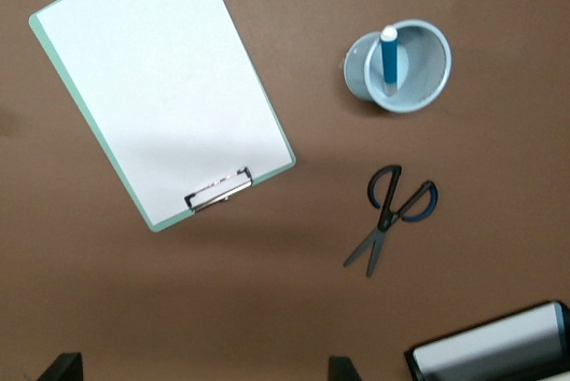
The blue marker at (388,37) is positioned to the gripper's right.
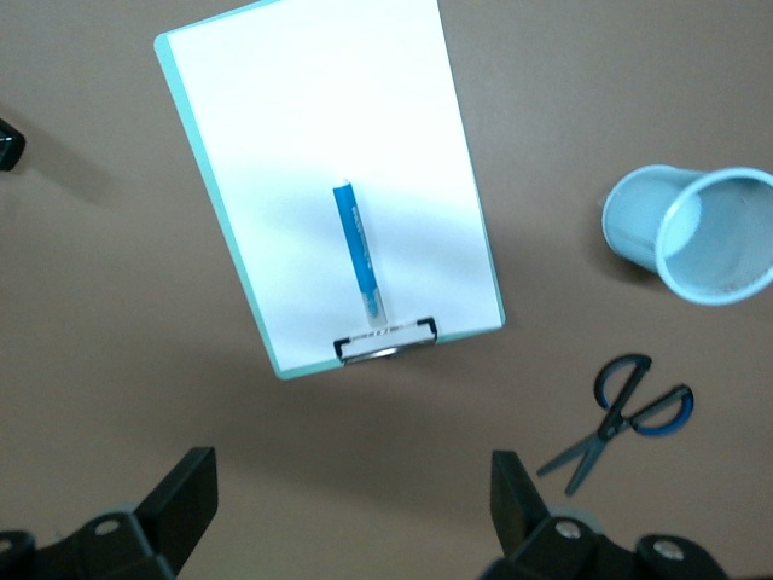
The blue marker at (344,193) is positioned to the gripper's left.
